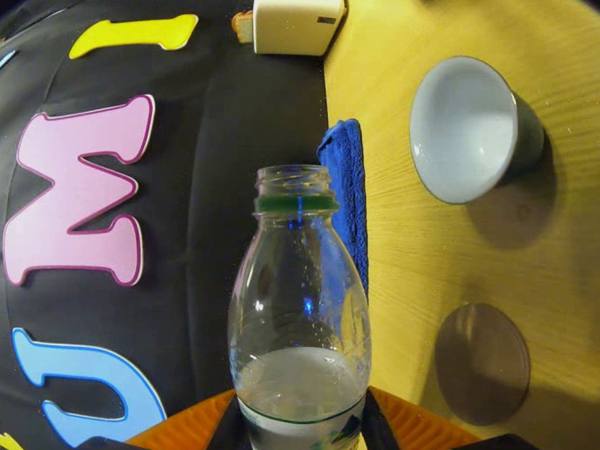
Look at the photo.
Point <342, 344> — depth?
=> From where the picture was taken, point <342, 344> is about 9.4 cm away.
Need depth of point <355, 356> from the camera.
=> Point <355, 356> lies at roughly 9.6 cm from the camera.
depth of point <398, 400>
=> The z-distance from the camera to point <398, 400> is 10.4 cm.
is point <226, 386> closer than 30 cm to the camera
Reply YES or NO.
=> NO
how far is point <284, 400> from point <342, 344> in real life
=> A string stretched from point <342, 344> to point <284, 400> would measure 3.2 cm.
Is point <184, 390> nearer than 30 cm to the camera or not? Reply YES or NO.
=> NO
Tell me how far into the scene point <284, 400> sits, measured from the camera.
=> As far as I can tell, point <284, 400> is 8.7 cm from the camera.
